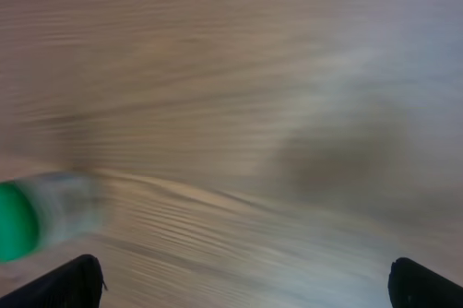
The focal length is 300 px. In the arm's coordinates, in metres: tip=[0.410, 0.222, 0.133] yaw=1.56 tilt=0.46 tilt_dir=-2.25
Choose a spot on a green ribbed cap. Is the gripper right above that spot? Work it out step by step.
Green ribbed cap: at (3, 222)
Where the gripper would land: (315, 186)
Offset right in the image: about -0.233 m
Offset up in the image: about -0.034 m
Image right, in the arm's axes = (cos(yaw), sin(yaw)) = (cos(1.56), sin(1.56)) = (0.011, 1.000)
Image up, in the arm's axes = (-sin(yaw), cos(yaw)) = (-1.000, 0.011)
Move = offset right * image right + offset up * image up = -0.233 * (0.011, 1.000) + (-0.034) * (-1.000, 0.011) = (0.031, -0.233) m
Goal = tip + move = (0.410, 0.222) + (0.031, -0.233) = (0.441, -0.011) m
Length of the move = sqrt(0.031^2 + (-0.233)^2) = 0.235 m
Lined up (within 0.02 m)? 0.235 >= 0.02, so no
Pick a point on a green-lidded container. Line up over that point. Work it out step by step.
Green-lidded container: at (31, 211)
Where the gripper would land: (315, 186)
Offset right in the image: about -0.214 m
Offset up in the image: about -0.025 m
Image right, in the arm's axes = (cos(yaw), sin(yaw)) = (cos(1.56), sin(1.56)) = (0.011, 1.000)
Image up, in the arm's axes = (-sin(yaw), cos(yaw)) = (-1.000, 0.011)
Move = offset right * image right + offset up * image up = -0.214 * (0.011, 1.000) + (-0.025) * (-1.000, 0.011) = (0.023, -0.214) m
Goal = tip + move = (0.410, 0.222) + (0.023, -0.214) = (0.433, 0.008) m
Length of the move = sqrt(0.023^2 + (-0.214)^2) = 0.215 m
Lined up to begin with (within 0.02 m)? 0.215 >= 0.02, so no
